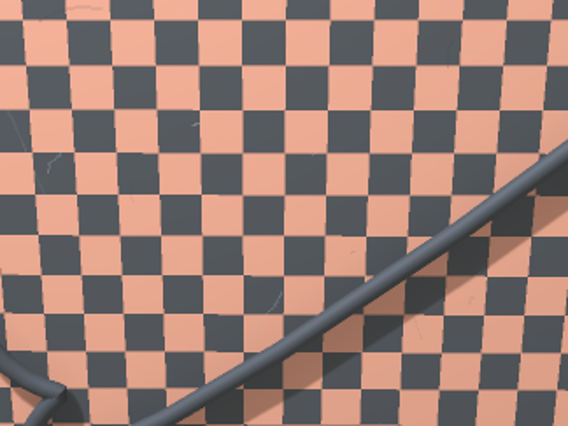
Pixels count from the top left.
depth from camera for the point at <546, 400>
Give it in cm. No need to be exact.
Approx. 28 cm
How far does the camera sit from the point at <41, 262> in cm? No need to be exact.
Approx. 27 cm
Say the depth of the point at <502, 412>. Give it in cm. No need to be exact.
Approx. 28 cm
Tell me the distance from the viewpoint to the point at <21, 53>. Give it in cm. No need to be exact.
Approx. 26 cm
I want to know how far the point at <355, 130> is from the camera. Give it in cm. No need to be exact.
Approx. 26 cm
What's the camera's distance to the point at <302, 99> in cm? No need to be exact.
Approx. 26 cm
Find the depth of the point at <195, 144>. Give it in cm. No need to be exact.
Approx. 26 cm
